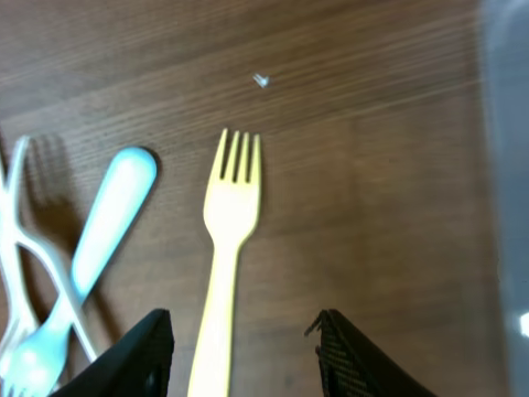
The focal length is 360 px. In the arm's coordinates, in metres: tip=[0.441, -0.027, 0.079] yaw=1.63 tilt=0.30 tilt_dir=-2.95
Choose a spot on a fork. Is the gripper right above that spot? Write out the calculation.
Fork: at (231, 202)
Spot straight below the gripper: (254, 236)
Error right in the picture ≈ -0.011 m
Error up in the picture ≈ 0.019 m
Picture right, in the arm's axes = (cos(yaw), sin(yaw)) = (cos(1.63), sin(1.63)) = (-0.059, 0.998)
Picture up, in the arm's axes = (-sin(yaw), cos(yaw)) = (-0.998, -0.059)
Move = error right · picture right + error up · picture up = -0.011 · (-0.059, 0.998) + 0.019 · (-0.998, -0.059) = (-0.018, -0.012) m
Goal = tip + move = (0.441, -0.027) + (-0.018, -0.012) = (0.423, -0.039) m
Distance to move = √((-0.018)² + (-0.012)²) = 0.022 m
Lined up (within 0.02 m)? 0.022 ≥ 0.02, so no
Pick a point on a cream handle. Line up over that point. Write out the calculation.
Cream handle: at (209, 378)
Spot straight below the gripper: (254, 236)
Error right in the picture ≈ -0.023 m
Error up in the picture ≈ -0.081 m
Picture right, in the arm's axes = (cos(yaw), sin(yaw)) = (cos(1.63), sin(1.63)) = (-0.059, 0.998)
Picture up, in the arm's axes = (-sin(yaw), cos(yaw)) = (-0.998, -0.059)
Move = error right · picture right + error up · picture up = -0.023 · (-0.059, 0.998) + (-0.081) · (-0.998, -0.059) = (0.082, -0.018) m
Goal = tip + move = (0.441, -0.027) + (0.082, -0.018) = (0.523, -0.045) m
Distance to move = √(0.082² + (-0.018)²) = 0.084 m
Already lined up (within 0.02 m)? 0.084 ≥ 0.02, so no
